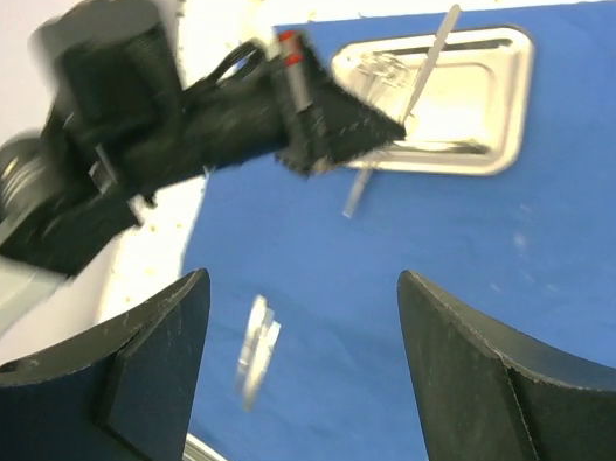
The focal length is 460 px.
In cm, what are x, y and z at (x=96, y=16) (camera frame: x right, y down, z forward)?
(-11.1, -11.2, 23.7)

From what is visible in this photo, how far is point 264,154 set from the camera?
1.055 ft

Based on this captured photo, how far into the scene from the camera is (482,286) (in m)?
0.464

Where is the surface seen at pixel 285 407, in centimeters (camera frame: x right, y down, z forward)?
(-2.7, 21.8, 56.5)

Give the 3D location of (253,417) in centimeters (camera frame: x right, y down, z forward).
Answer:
(-7.0, 23.9, 58.9)

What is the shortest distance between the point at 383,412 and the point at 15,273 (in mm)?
383

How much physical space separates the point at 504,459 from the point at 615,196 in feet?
1.411

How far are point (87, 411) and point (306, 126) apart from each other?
0.861 ft

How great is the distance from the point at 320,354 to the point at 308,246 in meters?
0.132

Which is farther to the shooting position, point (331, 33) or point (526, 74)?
point (331, 33)

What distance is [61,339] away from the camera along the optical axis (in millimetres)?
807

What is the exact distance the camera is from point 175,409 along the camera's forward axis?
110mm

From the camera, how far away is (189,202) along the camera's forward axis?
723mm

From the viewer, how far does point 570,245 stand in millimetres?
428

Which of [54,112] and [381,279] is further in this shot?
[381,279]

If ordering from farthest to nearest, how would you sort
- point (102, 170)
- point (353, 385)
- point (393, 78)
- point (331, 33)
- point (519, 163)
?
point (331, 33)
point (393, 78)
point (353, 385)
point (519, 163)
point (102, 170)

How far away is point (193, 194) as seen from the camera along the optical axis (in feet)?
2.369

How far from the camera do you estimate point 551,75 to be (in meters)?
0.461

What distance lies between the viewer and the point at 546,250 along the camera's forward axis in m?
0.439

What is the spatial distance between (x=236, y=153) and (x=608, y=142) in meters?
0.349

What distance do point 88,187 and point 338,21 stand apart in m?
0.471

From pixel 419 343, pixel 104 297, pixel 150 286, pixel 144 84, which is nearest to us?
pixel 419 343

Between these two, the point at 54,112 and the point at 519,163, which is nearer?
the point at 54,112
